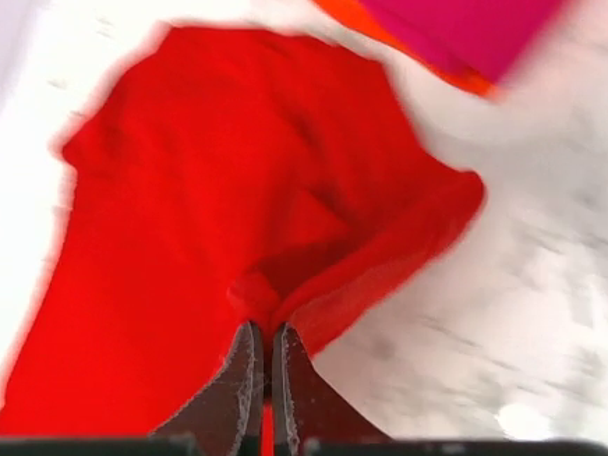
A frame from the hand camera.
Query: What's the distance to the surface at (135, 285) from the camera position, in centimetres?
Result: 40.3 cm
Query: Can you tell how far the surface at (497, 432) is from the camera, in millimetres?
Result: 251 mm
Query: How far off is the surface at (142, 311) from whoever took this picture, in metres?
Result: 0.396 m
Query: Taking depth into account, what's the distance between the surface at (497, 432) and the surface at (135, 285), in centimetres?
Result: 27.0 cm
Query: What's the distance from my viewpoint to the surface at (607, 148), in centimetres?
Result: 23.3 cm
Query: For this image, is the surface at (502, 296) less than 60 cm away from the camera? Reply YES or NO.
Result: YES
